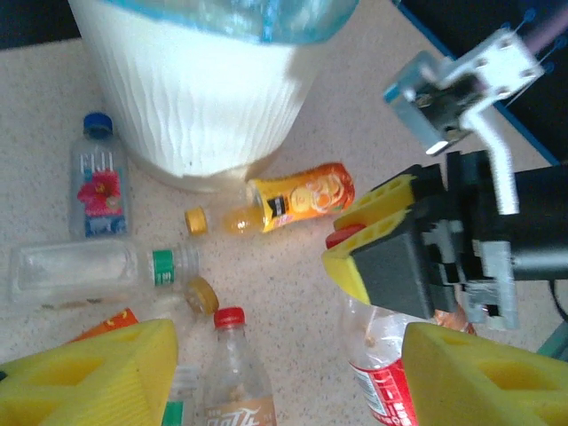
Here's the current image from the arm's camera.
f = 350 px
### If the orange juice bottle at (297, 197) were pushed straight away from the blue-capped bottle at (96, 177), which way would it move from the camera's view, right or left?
right

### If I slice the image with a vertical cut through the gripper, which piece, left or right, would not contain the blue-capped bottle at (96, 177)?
right

